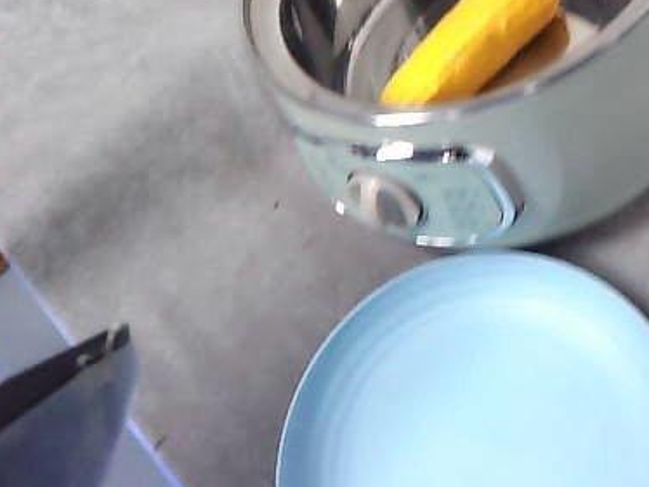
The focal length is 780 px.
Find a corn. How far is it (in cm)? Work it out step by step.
Position in the image: (472, 30)
Endpoints: (448, 15), (500, 67)
Size in the image = sqrt((500 - 448)**2 + (67 - 15)**2) = 74 px
Physical size ~ 4.0 cm
Depth = focal length * physical size / size in the image = 780 * 4.0 / 74 = 42.2 cm
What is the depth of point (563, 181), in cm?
36.8
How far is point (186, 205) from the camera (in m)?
0.546
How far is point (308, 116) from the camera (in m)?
0.372
